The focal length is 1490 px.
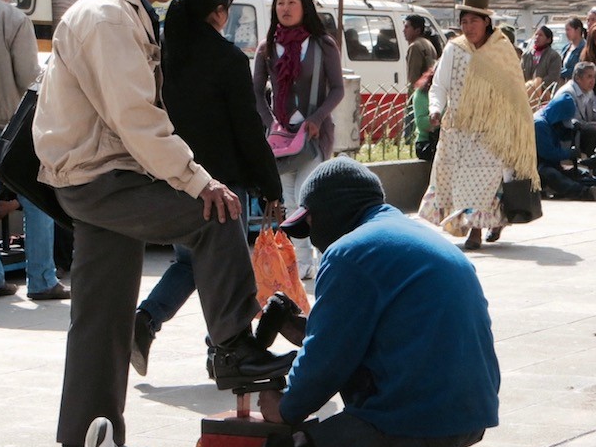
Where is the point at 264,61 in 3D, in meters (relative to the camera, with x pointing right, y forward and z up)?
(-0.20, 8.97, 0.98)

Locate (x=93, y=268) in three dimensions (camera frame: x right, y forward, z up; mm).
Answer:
(-681, 4958, -150)

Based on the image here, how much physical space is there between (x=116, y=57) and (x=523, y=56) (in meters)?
15.4

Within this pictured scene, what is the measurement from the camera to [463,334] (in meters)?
4.42

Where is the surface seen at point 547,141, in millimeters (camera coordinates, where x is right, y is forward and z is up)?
(2424, 14410, 797)

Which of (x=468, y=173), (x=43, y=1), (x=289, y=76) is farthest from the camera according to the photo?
(x=43, y=1)

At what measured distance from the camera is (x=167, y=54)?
6.35m

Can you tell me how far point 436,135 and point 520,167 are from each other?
3.01 meters

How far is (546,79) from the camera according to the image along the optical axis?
59.7ft

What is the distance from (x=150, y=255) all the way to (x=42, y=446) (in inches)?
222

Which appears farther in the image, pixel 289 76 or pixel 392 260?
pixel 289 76

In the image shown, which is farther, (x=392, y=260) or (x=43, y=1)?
(x=43, y=1)

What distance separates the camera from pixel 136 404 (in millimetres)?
6100

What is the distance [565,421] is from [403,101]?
11.1 meters

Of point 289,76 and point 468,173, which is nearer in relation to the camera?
point 289,76

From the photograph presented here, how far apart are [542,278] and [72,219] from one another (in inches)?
200

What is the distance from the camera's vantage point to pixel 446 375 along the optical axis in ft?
14.4

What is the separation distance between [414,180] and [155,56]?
9559mm

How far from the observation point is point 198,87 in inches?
246

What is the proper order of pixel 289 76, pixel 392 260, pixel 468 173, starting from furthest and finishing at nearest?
1. pixel 468 173
2. pixel 289 76
3. pixel 392 260

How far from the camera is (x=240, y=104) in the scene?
6268 millimetres

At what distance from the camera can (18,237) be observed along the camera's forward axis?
10.5 metres

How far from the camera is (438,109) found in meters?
10.7
